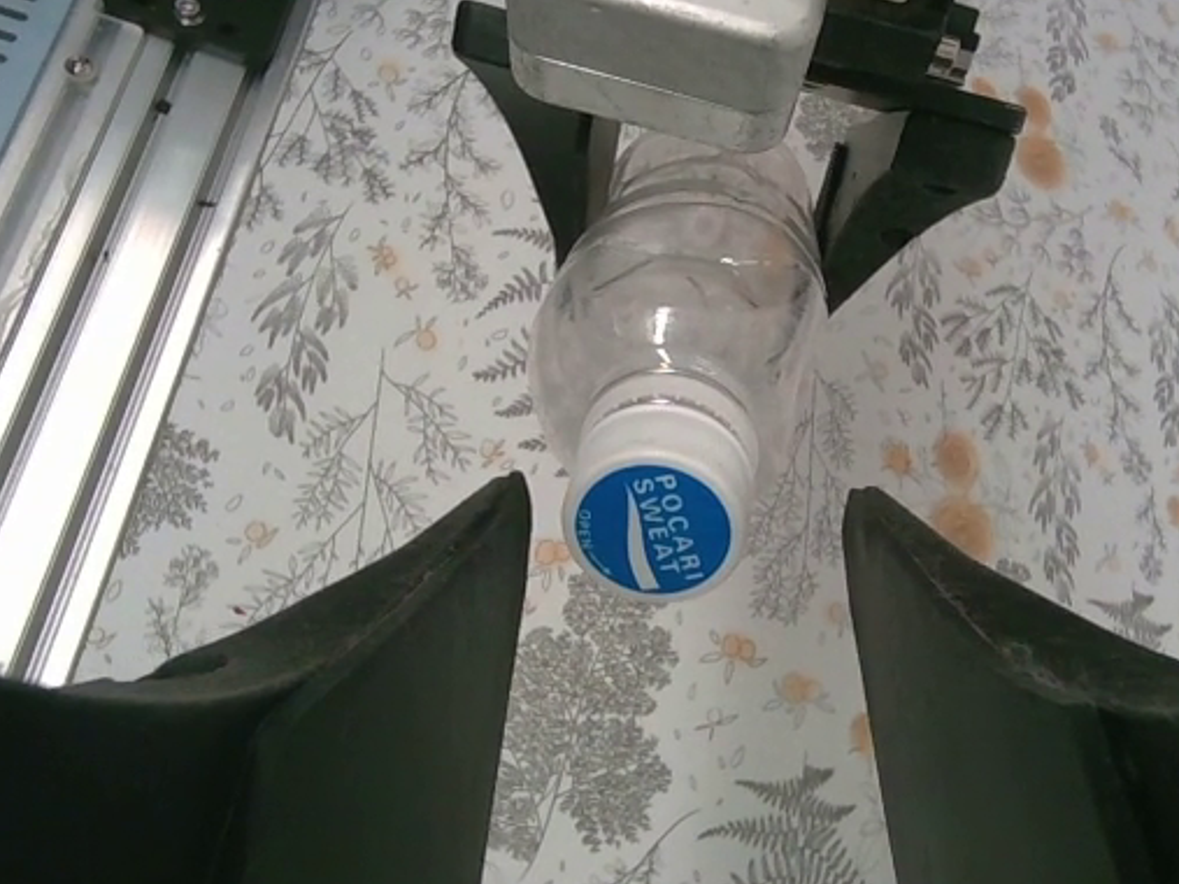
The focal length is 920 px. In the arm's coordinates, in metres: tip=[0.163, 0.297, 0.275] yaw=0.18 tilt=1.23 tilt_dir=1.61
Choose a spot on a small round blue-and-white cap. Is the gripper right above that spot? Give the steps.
Small round blue-and-white cap: at (654, 526)
Spot straight below the gripper: (686, 507)
Error right in the image ≈ -0.007 m
Error up in the image ≈ -0.005 m
Image right, in the arm's axes = (cos(yaw), sin(yaw)) = (cos(0.18), sin(0.18)) = (0.984, 0.179)
Image up, in the arm's axes = (-sin(yaw), cos(yaw)) = (-0.179, 0.984)
Move = error right × image right + error up × image up = -0.007 × (0.984, 0.179) + (-0.005) × (-0.179, 0.984) = (-0.006, -0.006) m
Target = tip + move = (0.163, 0.297) + (-0.006, -0.006) = (0.157, 0.291) m
Distance to move = √((-0.006)² + (-0.006)²) = 0.008 m
Lined up (within 0.02 m)? 0.008 < 0.02, so yes
